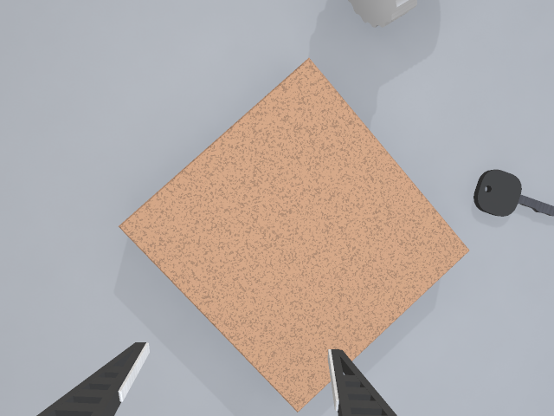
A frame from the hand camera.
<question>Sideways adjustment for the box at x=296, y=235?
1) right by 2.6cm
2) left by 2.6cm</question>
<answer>1</answer>
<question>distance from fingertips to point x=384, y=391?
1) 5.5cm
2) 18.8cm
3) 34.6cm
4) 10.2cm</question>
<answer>4</answer>
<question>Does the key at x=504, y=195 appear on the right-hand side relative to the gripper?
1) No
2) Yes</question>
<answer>2</answer>
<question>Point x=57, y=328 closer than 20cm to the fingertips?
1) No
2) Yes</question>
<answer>2</answer>
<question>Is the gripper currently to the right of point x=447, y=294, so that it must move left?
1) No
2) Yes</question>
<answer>1</answer>
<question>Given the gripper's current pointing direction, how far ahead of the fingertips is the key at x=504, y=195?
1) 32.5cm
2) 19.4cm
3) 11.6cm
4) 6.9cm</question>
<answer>4</answer>
